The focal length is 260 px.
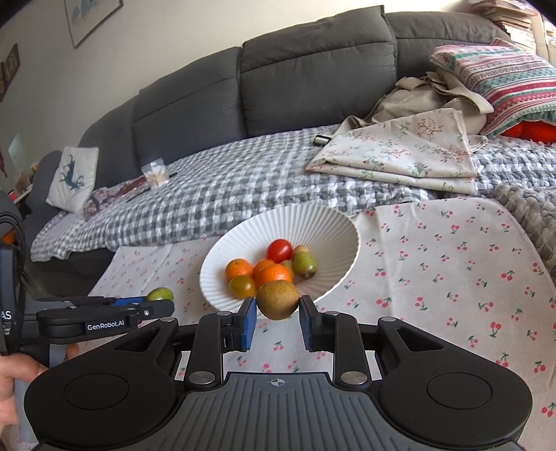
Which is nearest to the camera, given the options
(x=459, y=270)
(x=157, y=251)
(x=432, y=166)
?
(x=459, y=270)

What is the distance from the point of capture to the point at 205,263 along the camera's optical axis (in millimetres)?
360

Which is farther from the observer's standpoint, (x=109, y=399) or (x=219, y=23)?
(x=219, y=23)

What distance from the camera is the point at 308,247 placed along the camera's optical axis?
1.206 ft

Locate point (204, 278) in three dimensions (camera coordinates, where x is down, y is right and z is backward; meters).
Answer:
(0.051, -0.100, -0.337)

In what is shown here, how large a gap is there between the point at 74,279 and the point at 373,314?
108.0 cm

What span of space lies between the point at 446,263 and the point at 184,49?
1380 mm

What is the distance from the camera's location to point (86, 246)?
25.79 inches

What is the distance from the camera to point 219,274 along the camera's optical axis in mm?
351

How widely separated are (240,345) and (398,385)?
6.2cm

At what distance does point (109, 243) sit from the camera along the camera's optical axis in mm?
595

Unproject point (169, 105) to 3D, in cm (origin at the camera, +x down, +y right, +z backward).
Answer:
(-59.2, -48.5, -96.0)

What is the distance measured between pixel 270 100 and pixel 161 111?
20.86 inches

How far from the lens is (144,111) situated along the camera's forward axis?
101.8 cm

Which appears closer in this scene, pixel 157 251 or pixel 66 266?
pixel 157 251

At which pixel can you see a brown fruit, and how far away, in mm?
(278, 300), 134 mm

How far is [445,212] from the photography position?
319 mm

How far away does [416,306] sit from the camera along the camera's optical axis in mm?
245
